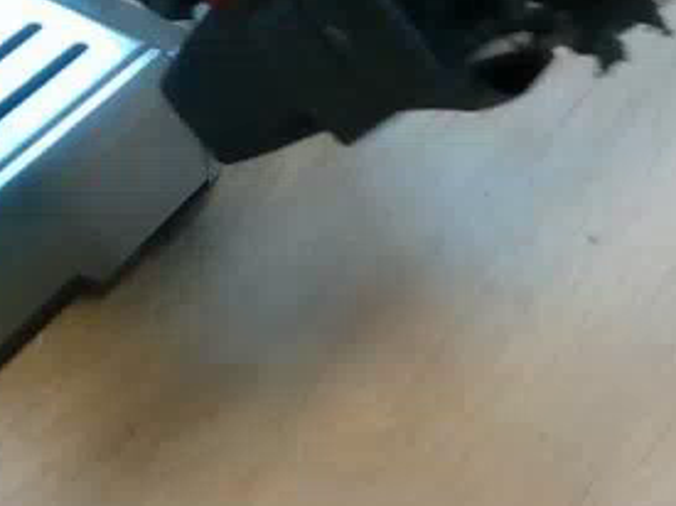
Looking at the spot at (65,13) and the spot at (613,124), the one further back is the spot at (613,124).
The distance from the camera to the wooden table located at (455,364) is 43 cm.
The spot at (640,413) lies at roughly 43 cm from the camera.
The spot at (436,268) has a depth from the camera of 46 cm.
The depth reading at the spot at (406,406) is 42 cm.
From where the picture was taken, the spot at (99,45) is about 42 cm away.
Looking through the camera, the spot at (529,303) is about 45 cm away.
